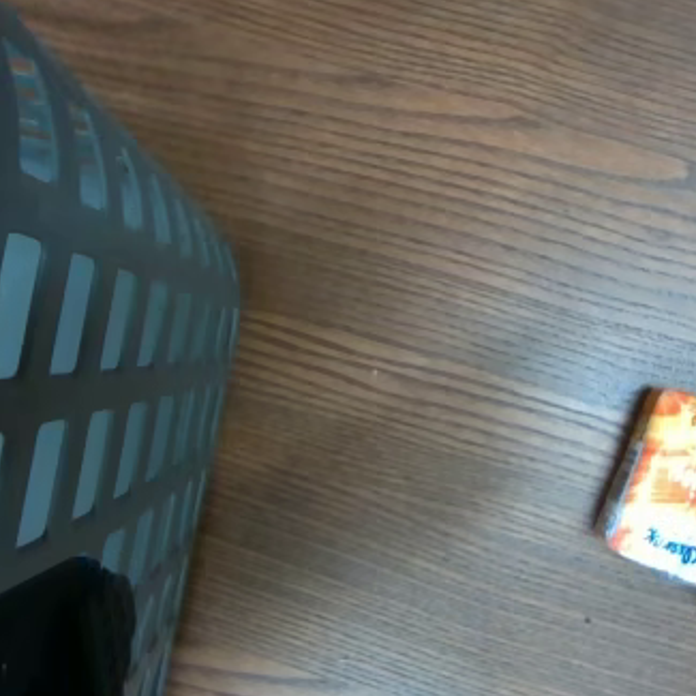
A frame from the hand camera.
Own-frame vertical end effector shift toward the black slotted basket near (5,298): up
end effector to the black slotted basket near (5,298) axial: 0.041m
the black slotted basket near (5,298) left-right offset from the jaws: left 0.076m
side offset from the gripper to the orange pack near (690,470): right 0.106m
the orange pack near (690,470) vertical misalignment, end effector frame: down 0.106m
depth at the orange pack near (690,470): 0.303m
